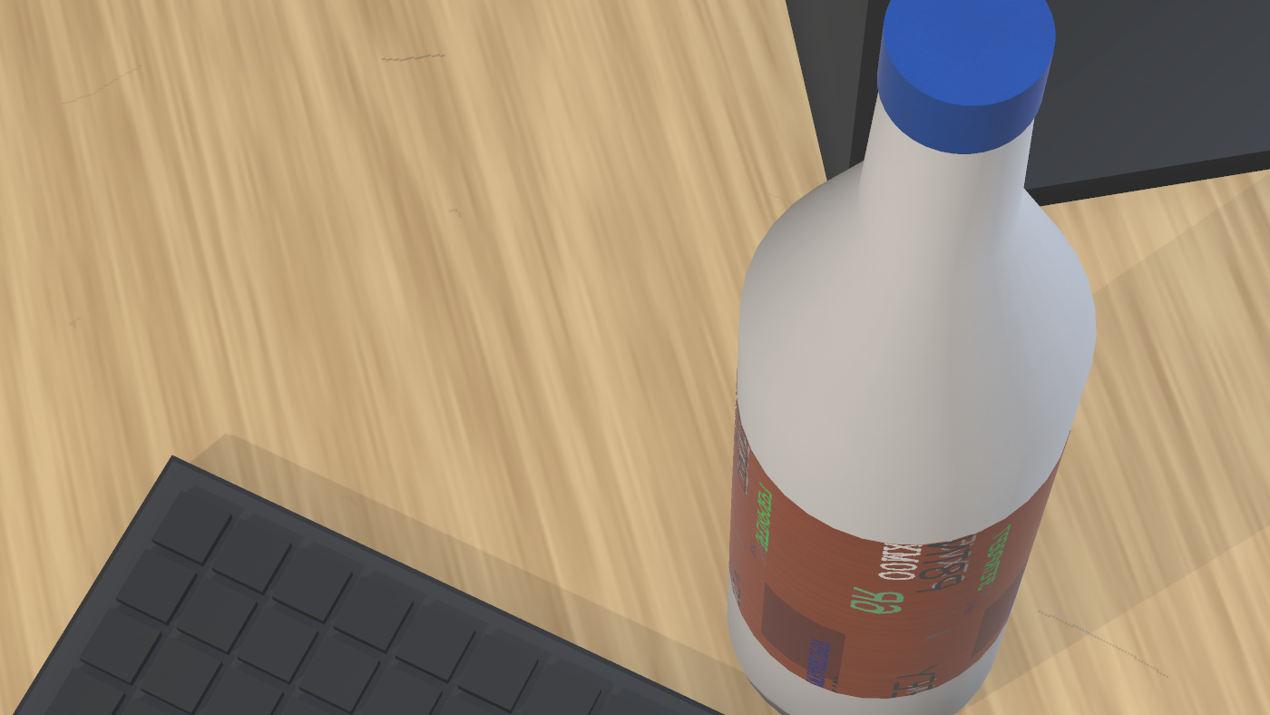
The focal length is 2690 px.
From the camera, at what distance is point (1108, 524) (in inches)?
29.58

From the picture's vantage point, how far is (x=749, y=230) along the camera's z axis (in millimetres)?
792

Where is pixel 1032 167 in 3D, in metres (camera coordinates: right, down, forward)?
(0.116, -0.056, 0.786)

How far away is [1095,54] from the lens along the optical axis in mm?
801

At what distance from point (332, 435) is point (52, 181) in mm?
121

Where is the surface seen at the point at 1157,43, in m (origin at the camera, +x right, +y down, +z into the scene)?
(0.156, -0.094, 0.803)

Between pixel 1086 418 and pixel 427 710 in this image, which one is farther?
pixel 1086 418

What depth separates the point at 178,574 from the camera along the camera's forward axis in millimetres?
732

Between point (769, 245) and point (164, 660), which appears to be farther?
point (164, 660)

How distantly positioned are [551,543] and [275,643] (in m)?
0.08

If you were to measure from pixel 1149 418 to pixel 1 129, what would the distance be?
35.2 cm

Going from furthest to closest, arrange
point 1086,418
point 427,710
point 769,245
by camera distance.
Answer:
point 1086,418 → point 427,710 → point 769,245

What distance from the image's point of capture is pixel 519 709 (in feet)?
2.35

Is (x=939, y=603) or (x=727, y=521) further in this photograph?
(x=727, y=521)

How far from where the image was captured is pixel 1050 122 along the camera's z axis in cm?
79.2

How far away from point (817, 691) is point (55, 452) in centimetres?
23.2

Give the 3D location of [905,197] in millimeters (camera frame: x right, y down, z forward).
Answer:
(50, -30, 499)

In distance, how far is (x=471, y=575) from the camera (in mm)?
748

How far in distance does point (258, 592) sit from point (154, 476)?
0.05 metres

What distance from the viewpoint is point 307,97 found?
81.4 cm

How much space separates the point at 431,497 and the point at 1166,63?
0.25m

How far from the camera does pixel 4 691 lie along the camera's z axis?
73.6cm

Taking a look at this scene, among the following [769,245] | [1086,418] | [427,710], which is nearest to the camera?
[769,245]
